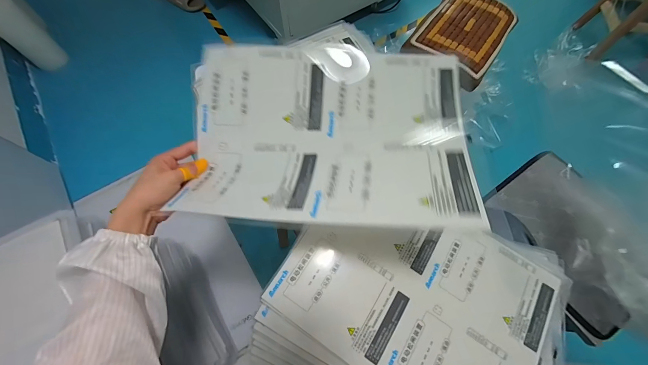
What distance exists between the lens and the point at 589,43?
1.417m

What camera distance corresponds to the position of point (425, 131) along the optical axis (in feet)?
1.181

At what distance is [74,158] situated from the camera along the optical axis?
1.415 metres

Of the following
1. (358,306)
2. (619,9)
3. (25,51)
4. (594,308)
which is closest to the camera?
(358,306)

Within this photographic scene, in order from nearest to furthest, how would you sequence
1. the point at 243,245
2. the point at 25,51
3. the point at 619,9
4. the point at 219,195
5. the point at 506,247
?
1. the point at 219,195
2. the point at 506,247
3. the point at 243,245
4. the point at 619,9
5. the point at 25,51

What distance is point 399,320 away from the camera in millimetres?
386

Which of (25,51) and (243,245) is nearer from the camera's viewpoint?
(243,245)

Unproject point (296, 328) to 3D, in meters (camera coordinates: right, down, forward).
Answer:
(-0.037, 0.199, 0.372)

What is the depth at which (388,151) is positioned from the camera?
1.163 feet

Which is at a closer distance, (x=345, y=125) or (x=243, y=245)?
(x=345, y=125)

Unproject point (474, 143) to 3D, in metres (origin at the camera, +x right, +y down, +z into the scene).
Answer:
(0.695, -0.179, 1.255)

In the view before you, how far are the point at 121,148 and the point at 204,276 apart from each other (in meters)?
1.067

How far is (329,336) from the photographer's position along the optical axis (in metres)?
0.370

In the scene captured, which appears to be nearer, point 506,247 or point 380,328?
point 380,328

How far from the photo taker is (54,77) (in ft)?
5.003

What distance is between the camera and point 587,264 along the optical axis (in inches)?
18.03

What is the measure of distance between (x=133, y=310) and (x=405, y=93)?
42.7 cm

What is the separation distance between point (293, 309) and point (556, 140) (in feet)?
4.335

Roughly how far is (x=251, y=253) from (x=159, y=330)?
70.7 cm

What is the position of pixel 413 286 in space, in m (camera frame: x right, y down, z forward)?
(0.132, 0.154, 0.403)

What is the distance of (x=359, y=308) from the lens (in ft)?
1.268

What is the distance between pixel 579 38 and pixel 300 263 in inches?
77.59

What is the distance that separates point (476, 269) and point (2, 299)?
0.872 meters
